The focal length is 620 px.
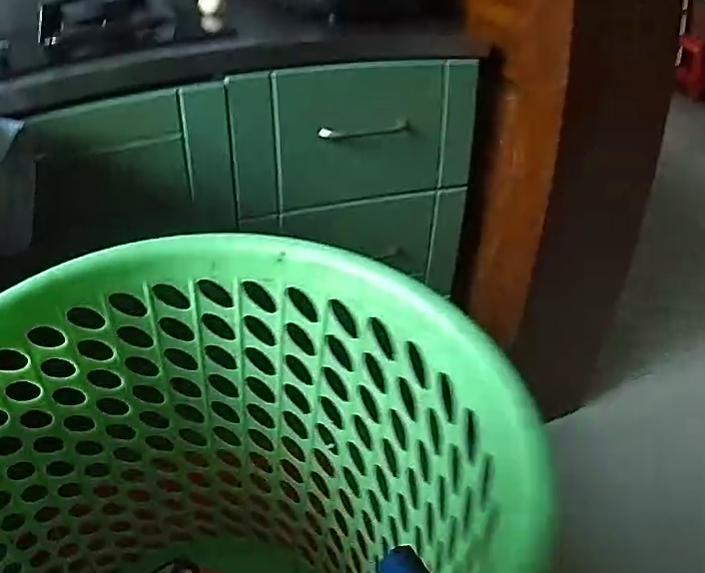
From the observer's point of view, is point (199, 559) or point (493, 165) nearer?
point (199, 559)

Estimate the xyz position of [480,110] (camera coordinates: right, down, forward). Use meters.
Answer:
(0.221, -0.288, 0.970)

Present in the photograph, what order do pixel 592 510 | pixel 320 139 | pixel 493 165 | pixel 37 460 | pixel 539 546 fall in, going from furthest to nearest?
pixel 592 510, pixel 493 165, pixel 320 139, pixel 37 460, pixel 539 546

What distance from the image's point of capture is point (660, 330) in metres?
1.600

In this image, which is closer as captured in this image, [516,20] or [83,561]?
[83,561]

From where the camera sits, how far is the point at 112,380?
1.036 feet

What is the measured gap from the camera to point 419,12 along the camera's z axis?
913mm

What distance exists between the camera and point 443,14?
943mm

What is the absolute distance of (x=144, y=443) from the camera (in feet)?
1.110

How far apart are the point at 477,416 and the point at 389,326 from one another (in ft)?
0.217

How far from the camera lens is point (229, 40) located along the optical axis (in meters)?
0.751

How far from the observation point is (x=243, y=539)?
0.396m

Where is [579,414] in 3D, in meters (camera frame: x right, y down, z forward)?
(0.521, 0.257, 1.297)

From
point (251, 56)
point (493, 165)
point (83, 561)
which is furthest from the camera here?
point (493, 165)

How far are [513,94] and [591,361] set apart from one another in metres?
0.581

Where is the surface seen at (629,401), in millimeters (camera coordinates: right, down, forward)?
(677, 236, 1353)

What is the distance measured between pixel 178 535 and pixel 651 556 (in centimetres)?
101.4

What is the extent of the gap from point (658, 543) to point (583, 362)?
390 mm

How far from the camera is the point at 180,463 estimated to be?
14.07 inches

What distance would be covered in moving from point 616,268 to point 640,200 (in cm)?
13.6

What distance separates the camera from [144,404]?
1.077 ft

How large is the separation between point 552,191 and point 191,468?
0.721 meters
